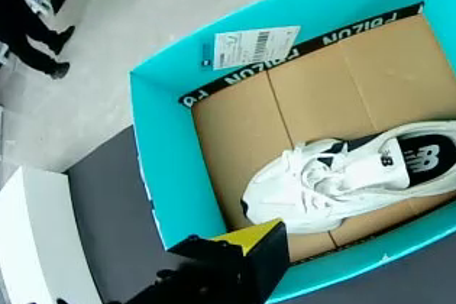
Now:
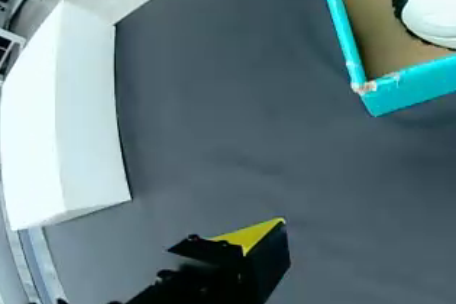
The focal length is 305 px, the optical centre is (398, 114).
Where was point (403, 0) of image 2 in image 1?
[245, 207]
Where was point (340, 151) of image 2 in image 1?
out of view
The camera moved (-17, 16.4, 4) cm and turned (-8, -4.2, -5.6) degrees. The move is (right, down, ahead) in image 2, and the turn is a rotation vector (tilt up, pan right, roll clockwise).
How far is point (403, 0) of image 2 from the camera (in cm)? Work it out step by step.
Same point in image 1: (245, 207)
Lens distortion: too large to triangulate
Estimated depth ≈ 30.0 cm
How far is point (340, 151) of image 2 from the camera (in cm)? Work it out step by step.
Same point in image 1: out of view, so can't triangulate
Estimated depth ≈ 33.6 cm
